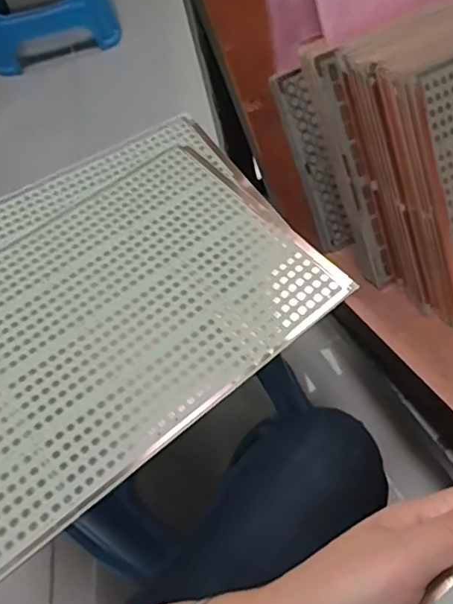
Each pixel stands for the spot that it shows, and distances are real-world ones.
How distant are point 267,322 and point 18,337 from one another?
22.8 cm

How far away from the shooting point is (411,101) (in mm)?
514

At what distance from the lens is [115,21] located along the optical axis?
1789 mm

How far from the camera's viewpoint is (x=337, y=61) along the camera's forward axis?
1.881 ft

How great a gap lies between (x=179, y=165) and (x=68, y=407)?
29.9 cm

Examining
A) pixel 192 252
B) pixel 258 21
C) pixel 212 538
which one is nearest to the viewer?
pixel 212 538

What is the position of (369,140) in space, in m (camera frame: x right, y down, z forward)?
(0.157, -0.178, 0.602)

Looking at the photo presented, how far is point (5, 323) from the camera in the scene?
581 mm

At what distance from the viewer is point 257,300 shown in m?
0.54

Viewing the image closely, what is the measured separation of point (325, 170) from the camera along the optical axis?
742 millimetres

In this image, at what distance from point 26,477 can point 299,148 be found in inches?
18.90

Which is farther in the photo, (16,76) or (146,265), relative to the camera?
(16,76)

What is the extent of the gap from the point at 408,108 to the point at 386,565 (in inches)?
16.67

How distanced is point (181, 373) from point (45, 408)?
0.12 metres

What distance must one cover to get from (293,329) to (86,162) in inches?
13.30

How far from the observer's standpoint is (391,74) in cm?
50.6

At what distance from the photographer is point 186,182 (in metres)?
0.65

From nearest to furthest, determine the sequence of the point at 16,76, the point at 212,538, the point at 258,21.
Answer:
the point at 212,538 < the point at 258,21 < the point at 16,76

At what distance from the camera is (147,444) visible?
487 mm

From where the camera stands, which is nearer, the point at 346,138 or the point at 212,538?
the point at 212,538

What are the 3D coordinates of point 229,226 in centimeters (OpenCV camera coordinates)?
(0.7, -7.9, 59.5)

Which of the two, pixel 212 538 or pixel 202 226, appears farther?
pixel 202 226

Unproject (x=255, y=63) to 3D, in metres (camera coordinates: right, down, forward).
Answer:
(0.037, -0.282, 0.671)
